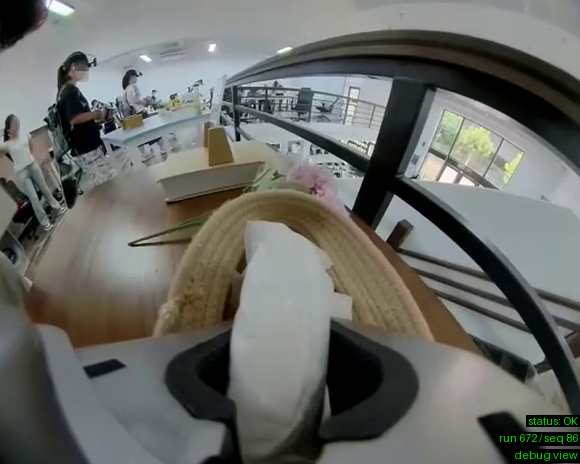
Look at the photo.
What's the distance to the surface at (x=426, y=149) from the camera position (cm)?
It's about 562 cm away.

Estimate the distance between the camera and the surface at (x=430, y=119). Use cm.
Roughly 487 cm from the viewpoint.

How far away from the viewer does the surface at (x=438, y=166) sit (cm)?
I'd say 560 cm.

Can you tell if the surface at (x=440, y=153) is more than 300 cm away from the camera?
Yes

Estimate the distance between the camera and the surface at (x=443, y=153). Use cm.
Around 522 cm.

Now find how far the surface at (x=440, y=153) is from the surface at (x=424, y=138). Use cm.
Close to 95 cm.

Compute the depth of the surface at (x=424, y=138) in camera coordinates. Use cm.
I'd say 544 cm.

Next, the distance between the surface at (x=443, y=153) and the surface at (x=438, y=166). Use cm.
About 60 cm apart.

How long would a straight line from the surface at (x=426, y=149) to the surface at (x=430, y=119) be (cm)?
It comes to 132 cm.

